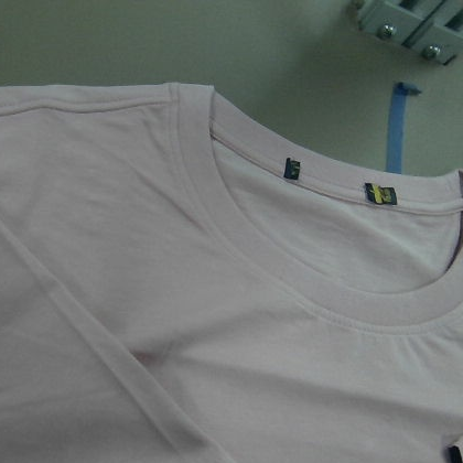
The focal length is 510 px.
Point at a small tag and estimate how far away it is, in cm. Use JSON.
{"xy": [379, 195], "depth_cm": 27.2}
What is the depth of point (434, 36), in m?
0.305
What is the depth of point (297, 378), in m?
0.223
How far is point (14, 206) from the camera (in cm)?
21.6
